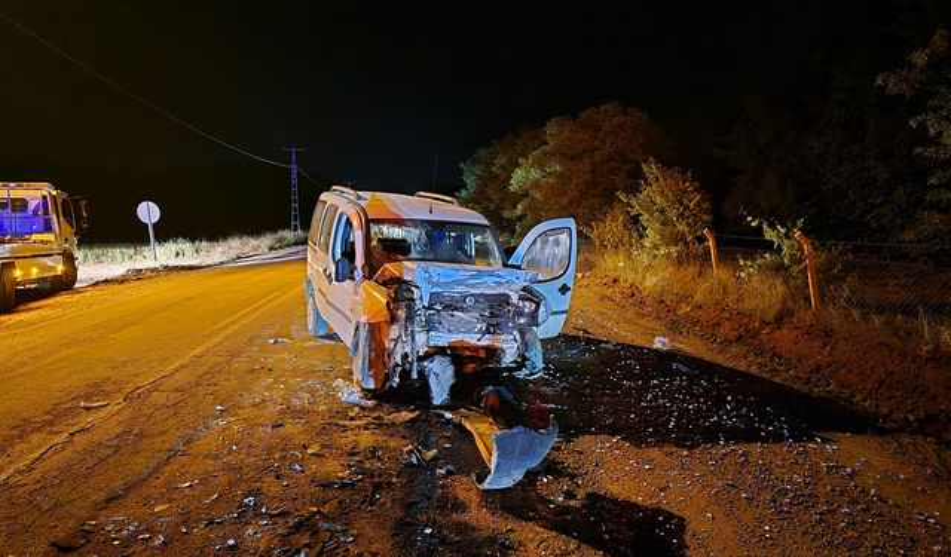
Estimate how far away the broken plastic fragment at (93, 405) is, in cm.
551.2
